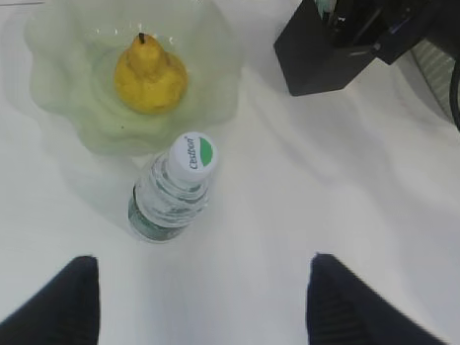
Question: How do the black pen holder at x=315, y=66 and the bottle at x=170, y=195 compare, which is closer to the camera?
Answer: the bottle

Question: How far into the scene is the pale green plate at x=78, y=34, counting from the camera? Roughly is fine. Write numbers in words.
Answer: twenty inches

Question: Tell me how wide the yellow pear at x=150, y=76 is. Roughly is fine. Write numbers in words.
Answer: three inches

